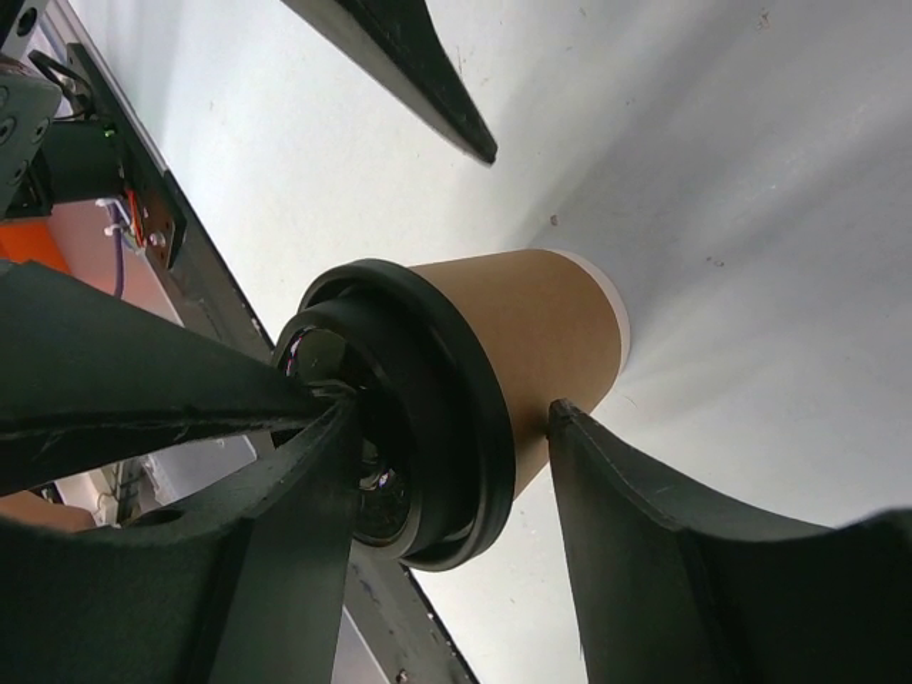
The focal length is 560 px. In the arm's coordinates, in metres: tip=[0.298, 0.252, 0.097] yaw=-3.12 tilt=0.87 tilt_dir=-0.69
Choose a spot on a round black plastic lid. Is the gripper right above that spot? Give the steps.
Round black plastic lid: at (478, 428)
Where the gripper would land: (458, 409)
Gap right in the image ≈ 0.017 m
Gap up in the image ≈ 0.005 m (measured in the arm's xy plane; from this camera angle, the point appears below the landing spot)
Image right, in the arm's axes = (cos(yaw), sin(yaw)) = (cos(-3.12), sin(-3.12)) = (-1.000, -0.022)
Image up, in the arm's axes = (-sin(yaw), cos(yaw)) = (0.022, -1.000)
Move = gap right · image right + gap up · image up = 0.017 · (-1.000, -0.022) + 0.005 · (0.022, -1.000) = (-0.017, -0.005) m
Target = tip + move = (0.298, 0.252) + (-0.017, -0.005) = (0.281, 0.247) m
Distance to move = √((-0.017)² + (-0.005)²) = 0.018 m
Lined up (within 0.02 m)? 0.018 < 0.02, so yes
